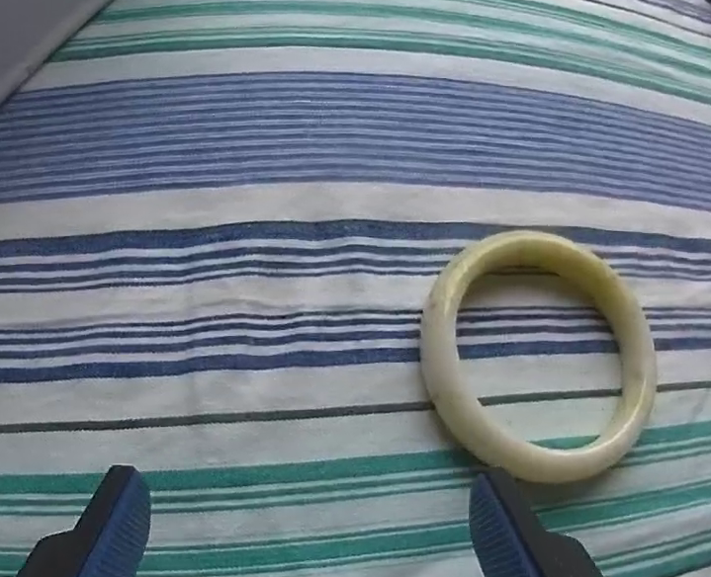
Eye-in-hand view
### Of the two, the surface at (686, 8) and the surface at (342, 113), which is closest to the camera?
surface at (342, 113)

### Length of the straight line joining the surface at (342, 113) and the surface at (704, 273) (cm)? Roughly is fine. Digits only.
15

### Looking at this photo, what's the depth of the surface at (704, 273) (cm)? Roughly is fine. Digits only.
21

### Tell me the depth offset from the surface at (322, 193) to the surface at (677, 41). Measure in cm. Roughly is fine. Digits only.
9

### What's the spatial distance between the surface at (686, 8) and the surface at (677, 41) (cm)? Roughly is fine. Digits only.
5

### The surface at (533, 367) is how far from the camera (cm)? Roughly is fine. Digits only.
18

